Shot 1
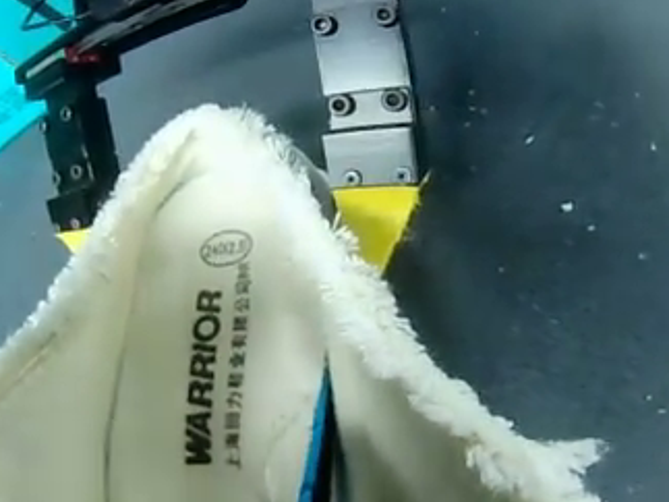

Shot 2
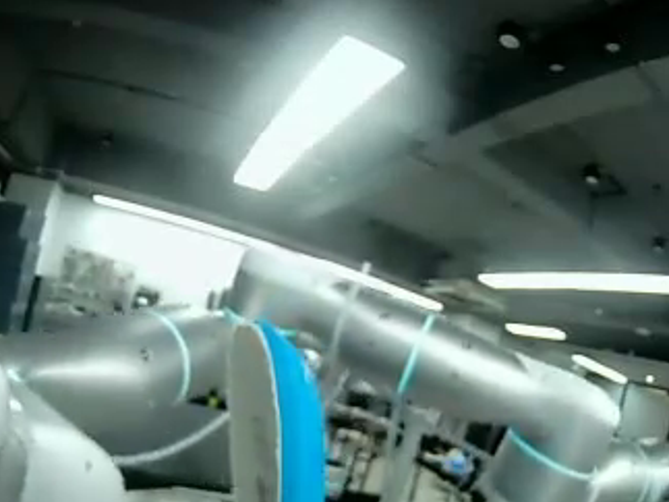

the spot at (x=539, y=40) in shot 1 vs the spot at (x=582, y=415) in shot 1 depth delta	4.7 centimetres
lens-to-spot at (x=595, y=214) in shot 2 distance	338.4 centimetres
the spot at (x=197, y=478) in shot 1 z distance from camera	9.2 centimetres
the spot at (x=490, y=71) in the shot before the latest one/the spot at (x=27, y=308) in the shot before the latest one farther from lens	the spot at (x=27, y=308) in the shot before the latest one
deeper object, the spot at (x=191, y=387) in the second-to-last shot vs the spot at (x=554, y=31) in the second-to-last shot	the spot at (x=554, y=31) in the second-to-last shot
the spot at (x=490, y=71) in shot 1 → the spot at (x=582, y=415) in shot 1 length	12.5 centimetres
